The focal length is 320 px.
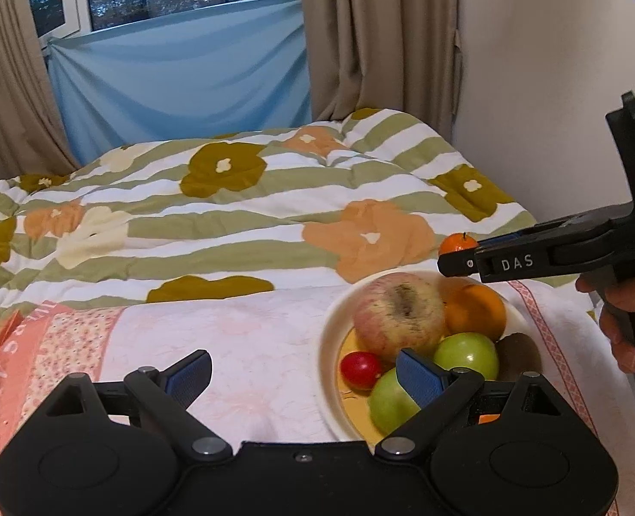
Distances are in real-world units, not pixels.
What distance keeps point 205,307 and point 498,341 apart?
11.03 inches

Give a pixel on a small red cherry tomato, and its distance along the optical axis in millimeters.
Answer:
(359, 368), 223 millimeters

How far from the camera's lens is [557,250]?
5.07 inches

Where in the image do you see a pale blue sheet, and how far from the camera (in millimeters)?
(181, 77), 1120 millimeters

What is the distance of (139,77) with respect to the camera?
1.06m

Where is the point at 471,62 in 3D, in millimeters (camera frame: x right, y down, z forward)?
(619, -793, 998)

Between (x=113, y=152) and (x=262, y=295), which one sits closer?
(x=262, y=295)

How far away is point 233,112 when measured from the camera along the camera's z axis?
4.182 ft

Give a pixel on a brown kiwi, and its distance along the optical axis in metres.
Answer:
(517, 354), 0.208 metres

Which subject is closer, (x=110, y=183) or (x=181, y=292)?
(x=181, y=292)

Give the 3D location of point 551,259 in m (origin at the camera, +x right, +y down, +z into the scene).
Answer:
(0.120, -0.002, 0.132)

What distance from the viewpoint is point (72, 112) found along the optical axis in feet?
3.42

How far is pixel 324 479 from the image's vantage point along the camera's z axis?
0.164 feet

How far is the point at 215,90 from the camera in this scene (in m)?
1.20

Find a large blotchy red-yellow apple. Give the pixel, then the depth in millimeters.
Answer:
(399, 315), 221 millimeters

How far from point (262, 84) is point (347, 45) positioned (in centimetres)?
45.2

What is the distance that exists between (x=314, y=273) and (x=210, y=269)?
0.21 m

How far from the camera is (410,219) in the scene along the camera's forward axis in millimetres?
690

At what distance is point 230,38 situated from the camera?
107.0 centimetres

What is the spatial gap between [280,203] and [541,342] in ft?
2.02

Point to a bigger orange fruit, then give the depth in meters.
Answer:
(477, 311), 0.237 meters

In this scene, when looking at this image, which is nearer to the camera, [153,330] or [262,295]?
[153,330]
